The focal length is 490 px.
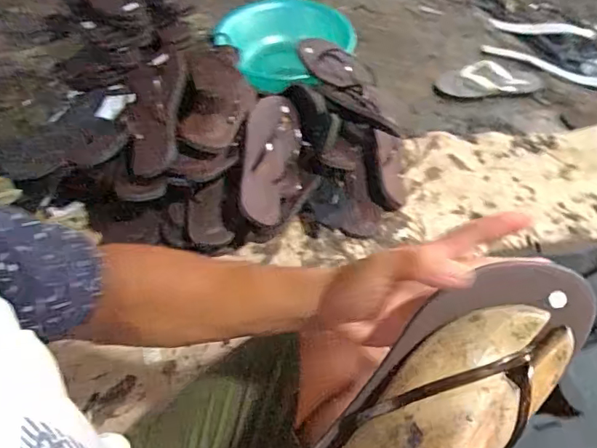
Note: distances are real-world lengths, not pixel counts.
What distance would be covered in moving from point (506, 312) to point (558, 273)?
0.149 ft

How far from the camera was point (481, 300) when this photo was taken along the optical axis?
0.333 metres

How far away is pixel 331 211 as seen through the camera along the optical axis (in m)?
0.897

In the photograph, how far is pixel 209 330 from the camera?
0.422 metres

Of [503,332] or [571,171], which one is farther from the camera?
[571,171]

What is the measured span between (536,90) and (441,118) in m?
0.254

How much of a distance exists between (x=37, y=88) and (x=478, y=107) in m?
1.044

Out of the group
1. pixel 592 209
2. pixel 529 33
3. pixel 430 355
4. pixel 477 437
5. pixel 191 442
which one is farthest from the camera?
pixel 529 33

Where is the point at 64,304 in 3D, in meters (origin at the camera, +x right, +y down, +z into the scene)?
(-0.162, 0.056, 0.355)

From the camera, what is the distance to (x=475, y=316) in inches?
12.42

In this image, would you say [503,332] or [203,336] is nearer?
[503,332]

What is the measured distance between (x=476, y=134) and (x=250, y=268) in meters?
0.796

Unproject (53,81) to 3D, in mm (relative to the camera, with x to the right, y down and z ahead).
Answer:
(-589, -345, 1238)

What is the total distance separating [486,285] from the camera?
331 mm

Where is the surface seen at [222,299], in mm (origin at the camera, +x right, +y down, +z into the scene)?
(-63, 62, 414)

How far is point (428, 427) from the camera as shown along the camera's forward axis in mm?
293

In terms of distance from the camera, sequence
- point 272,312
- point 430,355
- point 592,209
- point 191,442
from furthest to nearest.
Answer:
point 592,209 > point 191,442 > point 272,312 > point 430,355

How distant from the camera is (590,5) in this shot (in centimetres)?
151.3

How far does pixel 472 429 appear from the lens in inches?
11.32

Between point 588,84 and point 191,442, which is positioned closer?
point 191,442

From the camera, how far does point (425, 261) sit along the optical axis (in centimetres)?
32.2

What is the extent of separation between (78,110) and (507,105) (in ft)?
3.156

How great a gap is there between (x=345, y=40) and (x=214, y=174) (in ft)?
1.962
